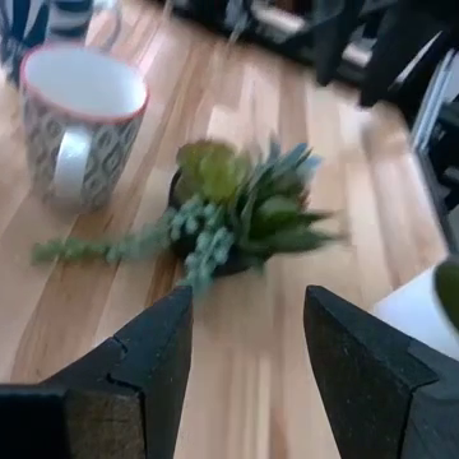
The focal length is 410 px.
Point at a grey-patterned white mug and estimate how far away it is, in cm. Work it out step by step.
Pixel: (84, 93)
Edges: (24, 128), (138, 128)
Span in pixels = 138 - 24 = 114 px
Actual span ≈ 7.5 cm
Distance = focal length * actual span / span in pixels = 410 * 7.5 / 114 = 27.0 cm
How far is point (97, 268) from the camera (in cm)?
31.4
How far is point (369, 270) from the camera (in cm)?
42.0
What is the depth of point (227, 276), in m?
0.352
